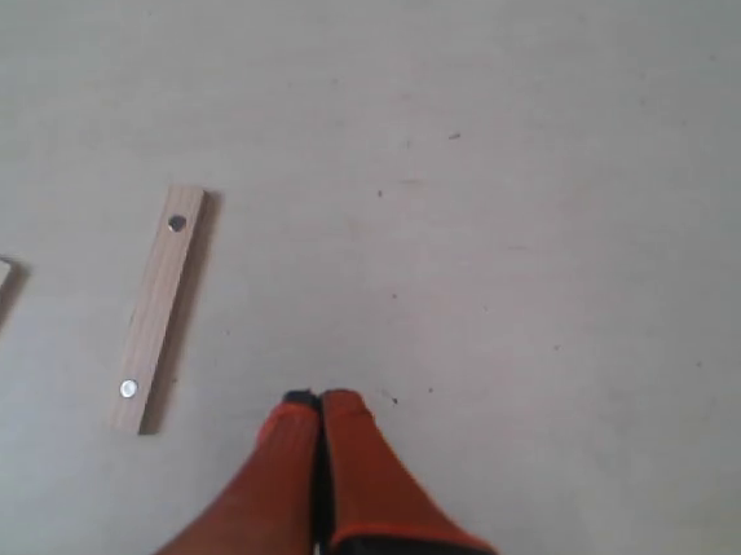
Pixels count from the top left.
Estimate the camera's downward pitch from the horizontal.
Around 73 deg
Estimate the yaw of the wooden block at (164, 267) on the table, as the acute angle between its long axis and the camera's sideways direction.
Around 78 deg
